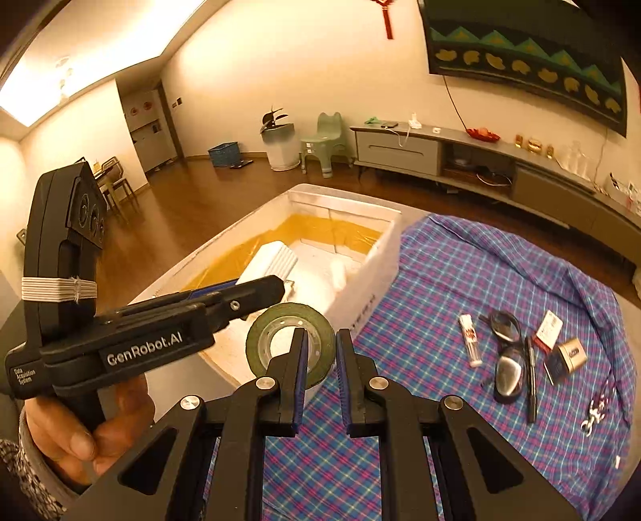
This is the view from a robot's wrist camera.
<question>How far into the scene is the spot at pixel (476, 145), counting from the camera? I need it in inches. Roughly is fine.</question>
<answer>The camera is separated from the spot at pixel (476, 145) by 40 inches.</answer>
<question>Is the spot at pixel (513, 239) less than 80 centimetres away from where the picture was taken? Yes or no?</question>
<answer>Yes</answer>
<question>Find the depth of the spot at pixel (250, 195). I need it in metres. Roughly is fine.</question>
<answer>The distance from the camera to the spot at pixel (250, 195) is 1.91 metres.</answer>
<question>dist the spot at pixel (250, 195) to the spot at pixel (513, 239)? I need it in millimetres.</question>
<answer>The spot at pixel (250, 195) and the spot at pixel (513, 239) are 1883 millimetres apart.</answer>
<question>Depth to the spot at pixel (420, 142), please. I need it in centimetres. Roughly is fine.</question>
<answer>The camera sees the spot at pixel (420, 142) at a depth of 125 centimetres.</answer>
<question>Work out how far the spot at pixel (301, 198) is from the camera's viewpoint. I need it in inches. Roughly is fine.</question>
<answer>Measured from the camera, the spot at pixel (301, 198) is 17 inches away.</answer>
